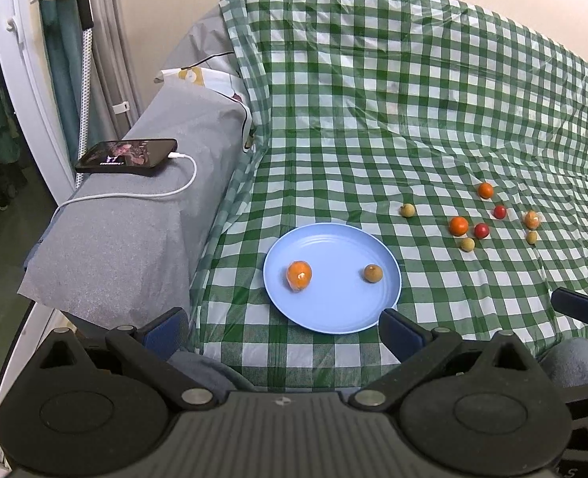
Camera-to-pixel <86, 40> range? [cm] Round it. Format: JSON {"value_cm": 46}
Measure pixel <329, 127> to pixel <212, 138>, straight line. [cm] Round it. Format: JSON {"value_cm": 33}
Pixel <329, 127>: less than 100cm from camera? Format: JSON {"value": true}
What's the z-distance of pixel <143, 193> from the camera? [cm] Round it. Format: JSON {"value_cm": 32}
how far away is pixel <212, 138> from the camera in this shot
[cm] Round it. Format: JSON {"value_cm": 48}
Is pixel <433, 414> farther from the camera than pixel <453, 13>? Format: JSON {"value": false}
Please report the distance between the lens and pixel <115, 83>. [cm] Round it. Format: JSON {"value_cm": 67}
